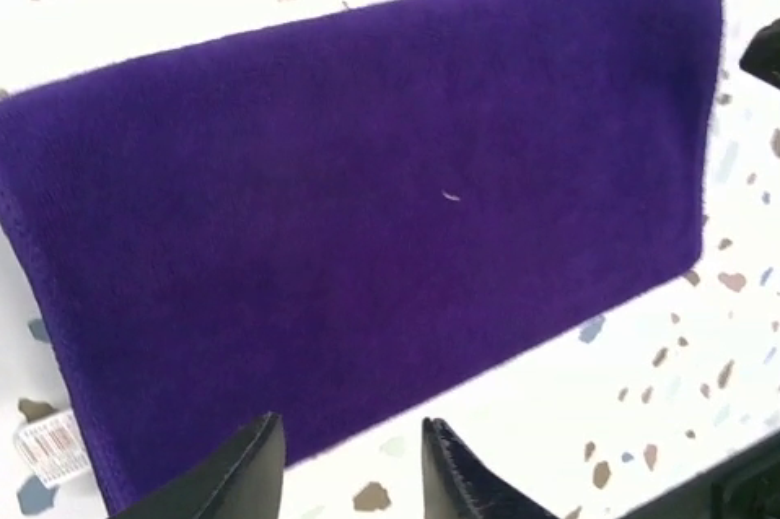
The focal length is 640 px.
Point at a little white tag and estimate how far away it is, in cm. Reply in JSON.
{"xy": [51, 444], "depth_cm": 21.1}
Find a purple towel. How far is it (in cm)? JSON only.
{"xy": [318, 220], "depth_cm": 23.1}
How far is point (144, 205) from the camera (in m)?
0.203
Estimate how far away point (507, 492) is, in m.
0.097
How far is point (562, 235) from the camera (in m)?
0.290
